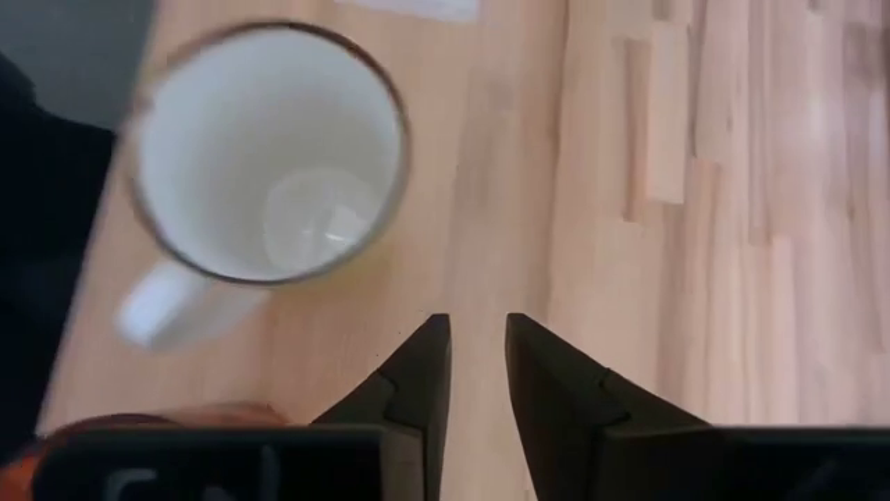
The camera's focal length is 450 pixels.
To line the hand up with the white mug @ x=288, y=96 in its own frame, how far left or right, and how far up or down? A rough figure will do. Left 0.07 m; up 0.05 m.
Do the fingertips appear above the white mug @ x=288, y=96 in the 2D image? No.
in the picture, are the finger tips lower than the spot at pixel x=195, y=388 No.
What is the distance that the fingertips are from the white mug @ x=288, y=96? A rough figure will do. 0.13 m.
